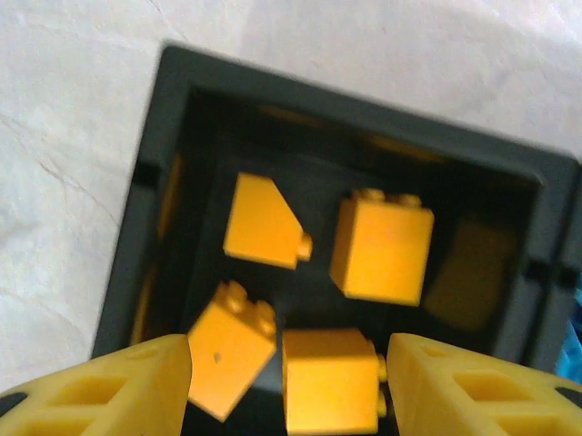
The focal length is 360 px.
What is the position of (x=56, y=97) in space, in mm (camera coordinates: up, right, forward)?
(56, -106, 164)

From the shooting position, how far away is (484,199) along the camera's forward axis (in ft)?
0.401

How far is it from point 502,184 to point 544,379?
65 mm

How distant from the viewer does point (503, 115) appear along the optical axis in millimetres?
177

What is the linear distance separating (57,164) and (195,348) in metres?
0.108

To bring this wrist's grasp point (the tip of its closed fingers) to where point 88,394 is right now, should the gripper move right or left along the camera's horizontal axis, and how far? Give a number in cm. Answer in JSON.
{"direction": "left", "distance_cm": 4.0}

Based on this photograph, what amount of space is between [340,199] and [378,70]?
2.56 inches

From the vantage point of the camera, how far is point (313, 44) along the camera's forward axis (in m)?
0.169

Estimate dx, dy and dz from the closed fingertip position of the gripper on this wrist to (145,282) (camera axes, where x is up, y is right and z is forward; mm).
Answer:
(18, -39, 5)

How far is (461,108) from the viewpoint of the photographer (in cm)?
17.5

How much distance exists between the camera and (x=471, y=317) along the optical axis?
0.116m

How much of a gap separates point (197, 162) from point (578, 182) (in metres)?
0.117

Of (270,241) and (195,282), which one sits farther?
(195,282)

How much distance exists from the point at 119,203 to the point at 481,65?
0.188m

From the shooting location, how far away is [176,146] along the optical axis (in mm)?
93

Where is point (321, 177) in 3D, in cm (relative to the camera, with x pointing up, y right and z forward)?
(2.0, 1.7, 17.2)

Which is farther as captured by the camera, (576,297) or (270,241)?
(270,241)

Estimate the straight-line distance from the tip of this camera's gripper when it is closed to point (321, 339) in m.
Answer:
0.078

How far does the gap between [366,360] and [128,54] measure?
0.568 feet

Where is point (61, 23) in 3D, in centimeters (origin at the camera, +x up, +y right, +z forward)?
(9.0, -10.3, 16.2)

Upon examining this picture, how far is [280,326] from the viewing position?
17.6 centimetres

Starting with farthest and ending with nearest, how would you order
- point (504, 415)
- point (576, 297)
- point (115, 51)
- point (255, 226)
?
1. point (115, 51)
2. point (255, 226)
3. point (576, 297)
4. point (504, 415)

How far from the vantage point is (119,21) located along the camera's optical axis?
0.535ft

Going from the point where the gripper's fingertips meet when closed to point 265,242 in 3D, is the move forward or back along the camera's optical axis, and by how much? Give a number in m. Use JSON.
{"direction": "forward", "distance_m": 0.049}

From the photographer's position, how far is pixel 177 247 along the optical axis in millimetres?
127

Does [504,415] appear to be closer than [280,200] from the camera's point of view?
Yes

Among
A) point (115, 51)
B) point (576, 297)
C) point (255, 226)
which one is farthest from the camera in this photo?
point (115, 51)
